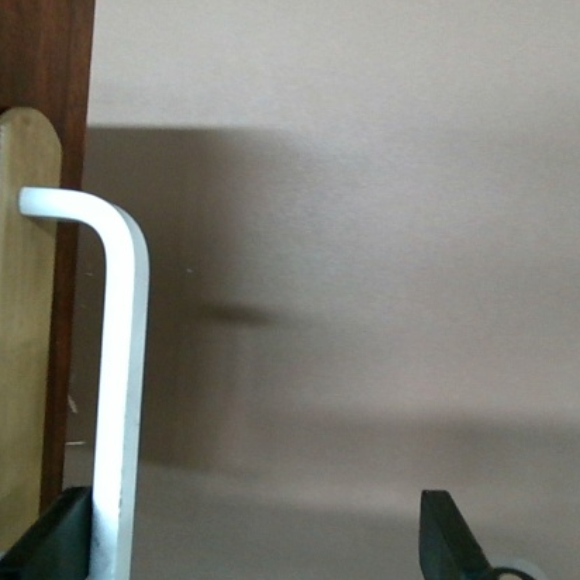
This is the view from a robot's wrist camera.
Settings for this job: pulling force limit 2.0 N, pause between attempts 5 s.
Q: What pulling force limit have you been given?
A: The pulling force limit is 2.0 N.
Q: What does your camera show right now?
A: It shows a white handle mounted on light wood at the left, in front of a plain pale surface, with your dark gripper fingers at the bottom edge.
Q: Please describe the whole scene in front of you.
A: A white bent bar handle is fixed to a light wooden piece with a rounded top, which sits against a dark reddish-brown wooden edge on the left. Behind it is a plain, pale beige-grey surface with soft shadows across it. The dark tips of your gripper show at the bottom of the view.
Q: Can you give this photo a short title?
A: White handle on wooden panel
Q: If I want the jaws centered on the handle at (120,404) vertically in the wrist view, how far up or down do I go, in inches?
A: up 1.5 inches
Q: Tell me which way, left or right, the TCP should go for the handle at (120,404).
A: left
